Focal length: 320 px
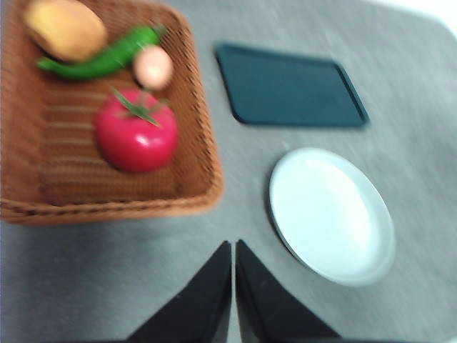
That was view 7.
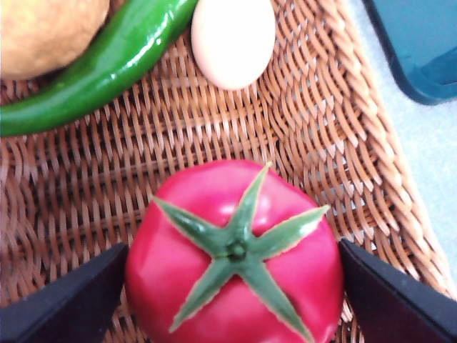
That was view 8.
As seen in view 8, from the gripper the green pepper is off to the left.
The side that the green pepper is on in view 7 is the left.
